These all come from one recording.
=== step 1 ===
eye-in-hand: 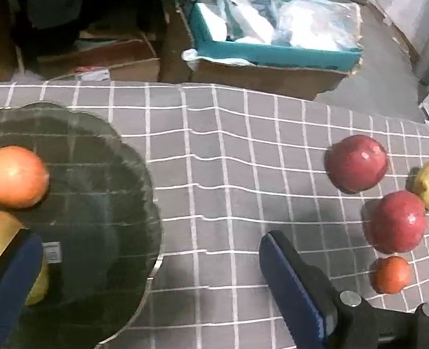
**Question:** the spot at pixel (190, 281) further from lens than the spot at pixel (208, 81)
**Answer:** no

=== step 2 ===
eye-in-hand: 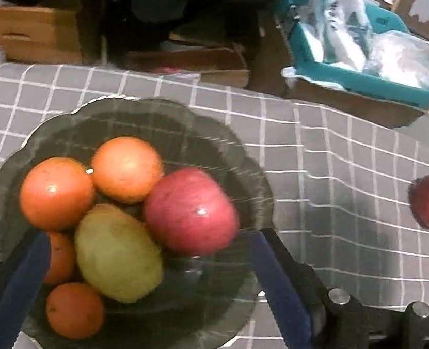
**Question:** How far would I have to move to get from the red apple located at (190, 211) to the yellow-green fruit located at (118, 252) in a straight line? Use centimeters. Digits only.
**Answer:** 6.0

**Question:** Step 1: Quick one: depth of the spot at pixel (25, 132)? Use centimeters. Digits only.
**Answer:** 28.9

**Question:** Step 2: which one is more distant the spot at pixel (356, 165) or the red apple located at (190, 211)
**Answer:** spot at pixel (356, 165)

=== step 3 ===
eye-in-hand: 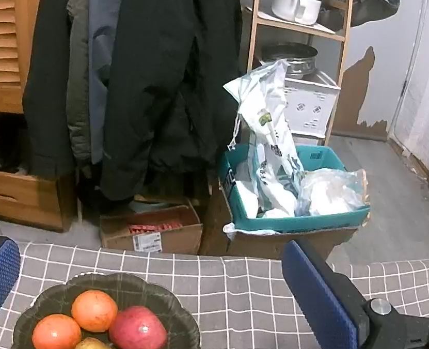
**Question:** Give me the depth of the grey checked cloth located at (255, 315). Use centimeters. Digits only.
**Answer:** 43.5

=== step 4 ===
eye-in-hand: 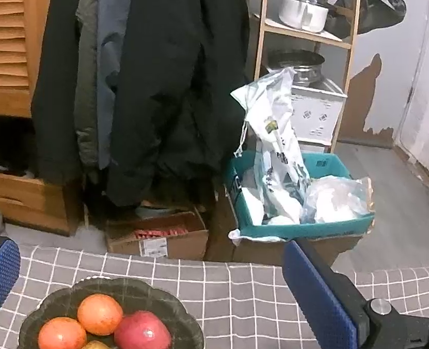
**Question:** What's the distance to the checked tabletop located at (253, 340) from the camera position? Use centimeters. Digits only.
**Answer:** 40.8

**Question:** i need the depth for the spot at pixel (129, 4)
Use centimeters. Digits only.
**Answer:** 52.3

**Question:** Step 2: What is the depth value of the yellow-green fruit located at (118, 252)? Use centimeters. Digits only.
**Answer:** 21.0

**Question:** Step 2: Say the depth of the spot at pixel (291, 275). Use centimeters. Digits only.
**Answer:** 8.7

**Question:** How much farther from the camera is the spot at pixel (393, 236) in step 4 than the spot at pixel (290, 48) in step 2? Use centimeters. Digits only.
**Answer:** 70.2

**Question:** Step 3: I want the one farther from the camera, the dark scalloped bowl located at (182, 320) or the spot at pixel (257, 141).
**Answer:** spot at pixel (257, 141)

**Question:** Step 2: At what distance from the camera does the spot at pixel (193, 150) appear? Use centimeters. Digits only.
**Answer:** 32.1

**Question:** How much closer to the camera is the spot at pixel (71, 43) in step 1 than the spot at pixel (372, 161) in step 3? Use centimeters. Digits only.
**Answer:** 101.4

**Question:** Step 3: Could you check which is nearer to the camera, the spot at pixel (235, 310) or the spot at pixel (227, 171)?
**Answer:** spot at pixel (235, 310)

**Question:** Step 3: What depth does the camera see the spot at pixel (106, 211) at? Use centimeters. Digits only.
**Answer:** 90.9

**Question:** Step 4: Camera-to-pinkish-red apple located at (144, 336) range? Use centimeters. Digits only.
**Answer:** 34.4

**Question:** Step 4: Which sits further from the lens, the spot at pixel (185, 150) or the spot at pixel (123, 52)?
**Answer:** spot at pixel (185, 150)

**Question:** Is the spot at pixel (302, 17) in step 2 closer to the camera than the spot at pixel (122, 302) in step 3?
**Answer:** no

